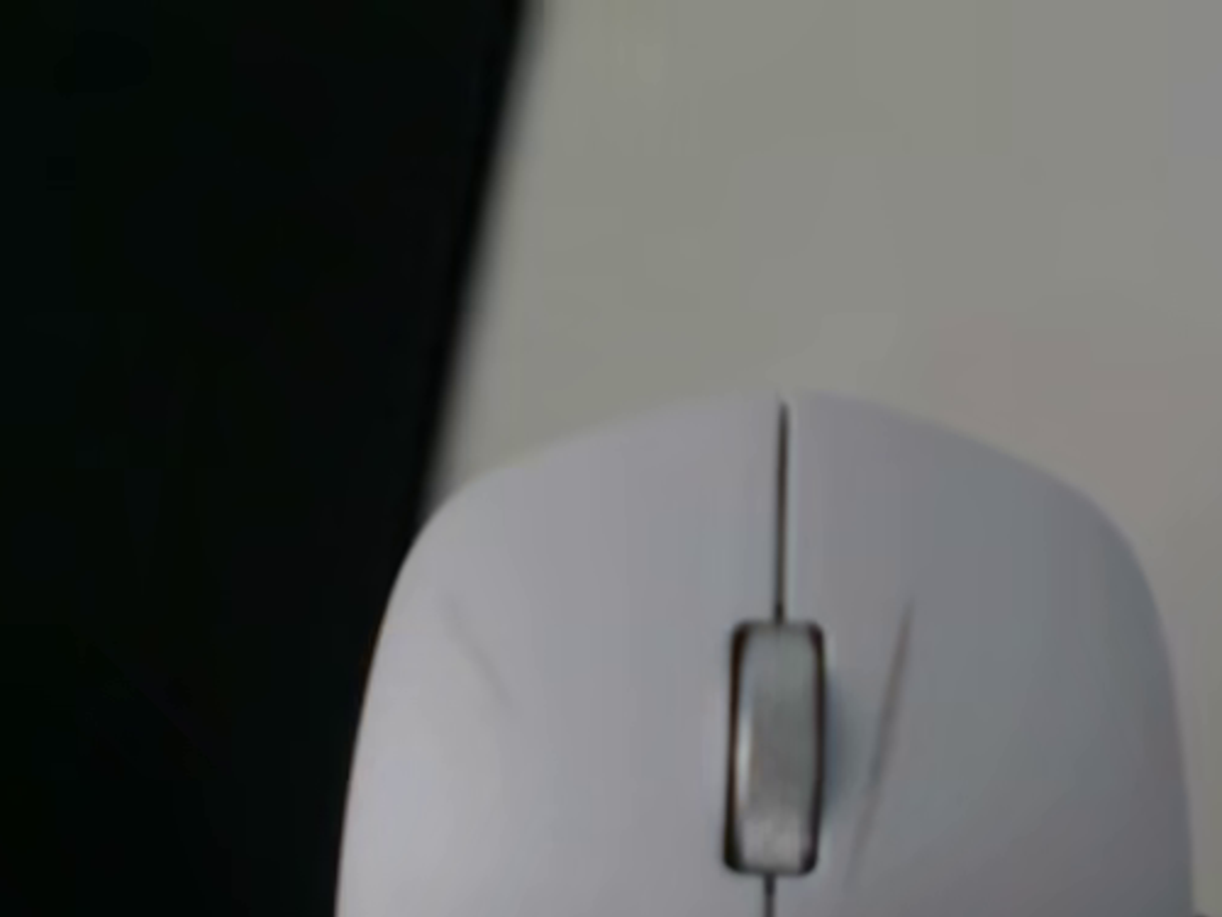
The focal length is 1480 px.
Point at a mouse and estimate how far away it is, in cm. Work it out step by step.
Pixel: (767, 823)
Edges: (352, 781), (1181, 781)
Span in the image = 1181 - 352 = 829 px
Physical span ~ 6.2 cm
Distance = focal length * physical span / span in the image = 1480 * 6.2 / 829 = 11.1 cm
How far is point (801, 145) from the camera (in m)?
0.21
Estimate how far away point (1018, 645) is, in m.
0.11
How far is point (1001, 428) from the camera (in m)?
0.22
